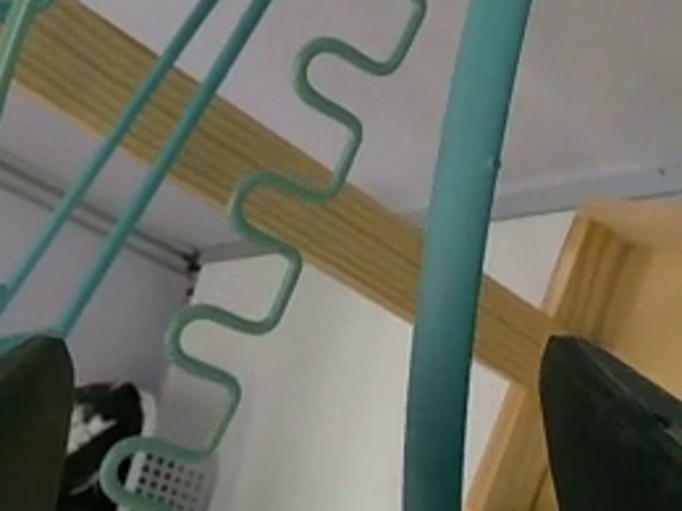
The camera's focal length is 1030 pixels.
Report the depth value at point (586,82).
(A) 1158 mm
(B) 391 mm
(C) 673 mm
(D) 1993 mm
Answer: C
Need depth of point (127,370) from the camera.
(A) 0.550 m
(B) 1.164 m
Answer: B
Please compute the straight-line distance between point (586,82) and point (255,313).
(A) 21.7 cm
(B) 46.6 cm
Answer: B
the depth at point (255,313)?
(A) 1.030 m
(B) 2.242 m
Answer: A
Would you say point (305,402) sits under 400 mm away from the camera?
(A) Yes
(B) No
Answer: B
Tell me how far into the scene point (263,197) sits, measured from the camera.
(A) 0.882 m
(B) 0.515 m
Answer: B
